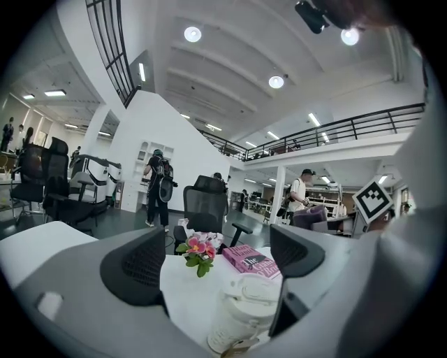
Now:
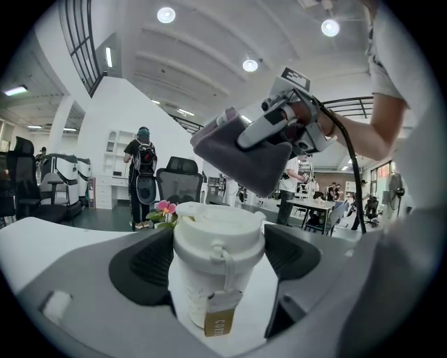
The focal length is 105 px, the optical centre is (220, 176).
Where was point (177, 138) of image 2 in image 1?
[203, 152]
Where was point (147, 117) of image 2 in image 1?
[176, 131]
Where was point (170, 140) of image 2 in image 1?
[198, 154]
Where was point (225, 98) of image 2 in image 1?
[252, 115]
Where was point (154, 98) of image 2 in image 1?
[184, 113]
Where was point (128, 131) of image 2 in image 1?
[158, 143]
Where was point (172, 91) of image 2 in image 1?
[202, 106]
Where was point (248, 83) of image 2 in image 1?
[274, 99]
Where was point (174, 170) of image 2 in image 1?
[201, 188]
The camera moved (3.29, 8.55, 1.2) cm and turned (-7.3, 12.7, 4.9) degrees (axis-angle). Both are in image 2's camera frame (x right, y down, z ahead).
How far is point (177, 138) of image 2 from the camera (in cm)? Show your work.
In image 1: (203, 152)
Lens distortion: small
With the camera's turn undone = (203, 152) rotated by (7.3, -12.7, -4.9) degrees = (174, 138)
Shift in x = 174 - 177 = -3 px, too small to triangulate
Depth by eye: about 305.3 cm
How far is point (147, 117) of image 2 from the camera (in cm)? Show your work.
In image 1: (176, 131)
Lens distortion: too large to triangulate
Depth by eye: about 239.6 cm
